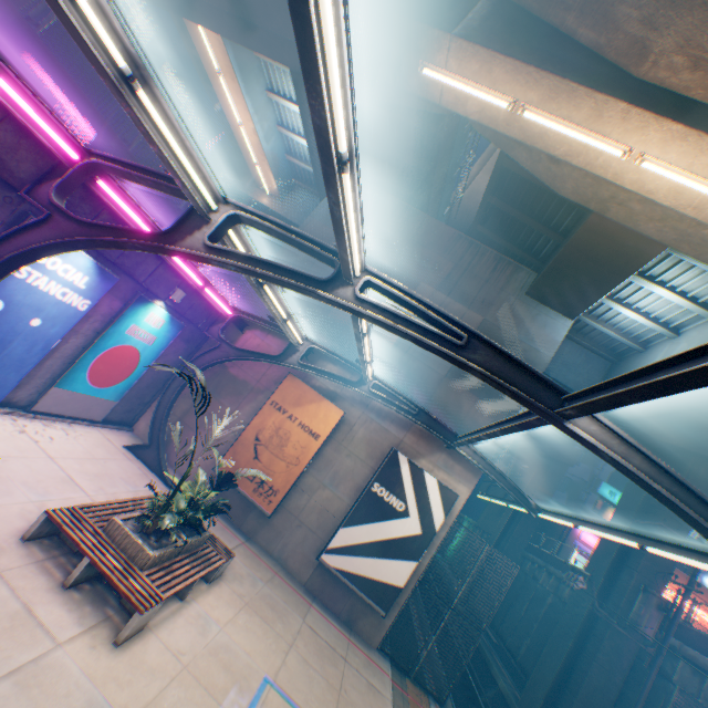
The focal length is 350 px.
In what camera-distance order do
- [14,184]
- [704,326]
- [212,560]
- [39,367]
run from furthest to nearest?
[704,326]
[39,367]
[212,560]
[14,184]

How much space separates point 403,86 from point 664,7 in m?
4.95

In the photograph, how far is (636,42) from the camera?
20.1 feet

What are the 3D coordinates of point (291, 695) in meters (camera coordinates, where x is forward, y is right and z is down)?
(7.27, -1.28, 7.00)

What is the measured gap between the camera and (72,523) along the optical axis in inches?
255

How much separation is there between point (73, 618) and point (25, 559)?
138cm

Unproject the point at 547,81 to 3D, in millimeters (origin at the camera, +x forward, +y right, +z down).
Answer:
(6773, 3694, -5218)

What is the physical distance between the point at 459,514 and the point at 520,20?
184ft

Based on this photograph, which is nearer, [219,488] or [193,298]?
[219,488]

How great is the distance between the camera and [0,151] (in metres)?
6.54

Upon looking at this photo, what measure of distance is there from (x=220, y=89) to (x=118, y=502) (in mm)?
17336

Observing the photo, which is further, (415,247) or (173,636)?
(415,247)

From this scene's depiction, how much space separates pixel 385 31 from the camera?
7.88m

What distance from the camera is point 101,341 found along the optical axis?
10547 mm

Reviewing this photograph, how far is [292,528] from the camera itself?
501 inches

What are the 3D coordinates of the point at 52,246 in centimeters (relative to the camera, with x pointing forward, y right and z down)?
(629, -535, -192)

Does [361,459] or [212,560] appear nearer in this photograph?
[212,560]

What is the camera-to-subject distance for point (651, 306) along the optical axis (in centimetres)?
1339

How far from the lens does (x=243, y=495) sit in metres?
13.2

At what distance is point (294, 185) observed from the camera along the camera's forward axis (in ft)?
71.1

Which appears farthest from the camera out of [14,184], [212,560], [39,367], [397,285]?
[39,367]

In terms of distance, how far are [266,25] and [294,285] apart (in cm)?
905

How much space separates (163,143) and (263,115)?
48.3 feet
